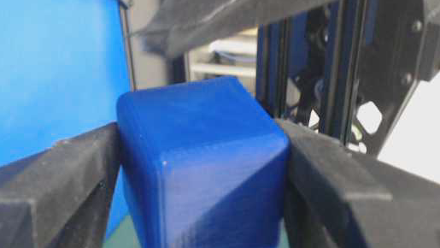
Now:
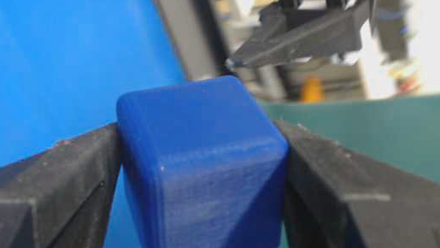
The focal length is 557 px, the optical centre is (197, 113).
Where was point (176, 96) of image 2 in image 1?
moved
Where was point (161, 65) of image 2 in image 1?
[112, 89]
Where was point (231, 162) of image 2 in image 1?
moved
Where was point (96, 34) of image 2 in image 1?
[48, 43]
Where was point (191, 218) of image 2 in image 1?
moved
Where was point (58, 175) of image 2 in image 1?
on the gripper
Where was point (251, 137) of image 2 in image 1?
moved
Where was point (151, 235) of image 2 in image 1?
moved
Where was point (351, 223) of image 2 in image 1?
on the gripper
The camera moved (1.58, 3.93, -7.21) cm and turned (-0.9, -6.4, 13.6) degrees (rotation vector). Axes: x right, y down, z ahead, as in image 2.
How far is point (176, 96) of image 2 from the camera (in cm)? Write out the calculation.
Same point in image 1: it moved, so can't triangulate
Depth by eye ≈ 16.4 cm
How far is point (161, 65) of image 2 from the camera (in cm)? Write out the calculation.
Same point in image 1: (112, 89)
Lens distortion: small
Without the rotation = (112, 89) rotated by (0.9, 6.4, -13.6) degrees = (170, 94)
Shift in y = 94 - 65 = 29 px
Pixels from centre = 94 - 113 = -19 px
Depth = (focal length × move down - pixels from centre × move ahead) / shift = (557 × 3.93 - (-19) × (-7.21)) / 29 = (2189.01 - 136.99) / 29 = 2052.02 / 29 = 70.8 cm
